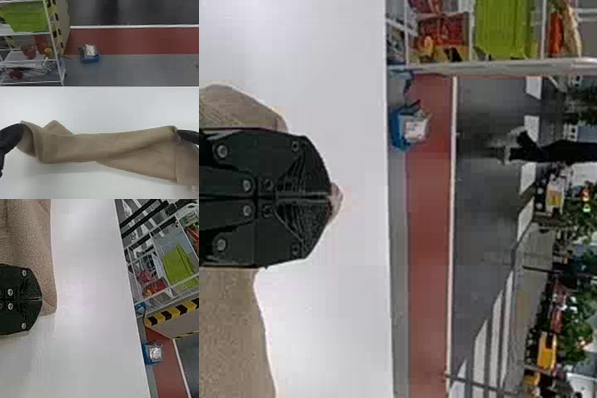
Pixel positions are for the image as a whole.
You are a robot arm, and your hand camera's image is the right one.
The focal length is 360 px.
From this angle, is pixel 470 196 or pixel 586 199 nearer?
pixel 470 196

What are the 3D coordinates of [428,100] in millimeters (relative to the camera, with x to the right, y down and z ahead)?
(234, -732, 2654)

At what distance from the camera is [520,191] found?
646.1 centimetres

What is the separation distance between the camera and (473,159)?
376.0 centimetres

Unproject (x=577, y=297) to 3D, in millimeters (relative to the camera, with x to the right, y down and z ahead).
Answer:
(5643, 3118, 10574)

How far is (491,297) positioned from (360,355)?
4830 mm

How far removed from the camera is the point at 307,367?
47.7 cm

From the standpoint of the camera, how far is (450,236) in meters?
3.327

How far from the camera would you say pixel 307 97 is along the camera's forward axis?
427mm

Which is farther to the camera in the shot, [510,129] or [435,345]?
[510,129]

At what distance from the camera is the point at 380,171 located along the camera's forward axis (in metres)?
0.577

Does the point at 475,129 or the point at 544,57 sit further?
the point at 475,129

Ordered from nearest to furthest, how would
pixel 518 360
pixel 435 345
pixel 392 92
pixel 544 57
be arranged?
pixel 544 57 < pixel 392 92 < pixel 435 345 < pixel 518 360

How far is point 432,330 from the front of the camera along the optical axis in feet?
10.198

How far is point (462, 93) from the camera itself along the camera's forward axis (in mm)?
3274

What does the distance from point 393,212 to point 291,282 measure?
188.1cm

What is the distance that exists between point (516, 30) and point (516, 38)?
0.096ft

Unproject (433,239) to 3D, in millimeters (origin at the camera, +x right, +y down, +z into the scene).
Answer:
(304, 338, 2980)

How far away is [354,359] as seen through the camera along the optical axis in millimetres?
566

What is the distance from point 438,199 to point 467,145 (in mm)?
858

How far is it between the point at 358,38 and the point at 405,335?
2455 mm

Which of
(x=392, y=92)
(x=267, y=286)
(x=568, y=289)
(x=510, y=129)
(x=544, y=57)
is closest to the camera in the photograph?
(x=267, y=286)

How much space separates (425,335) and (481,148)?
82.62 inches
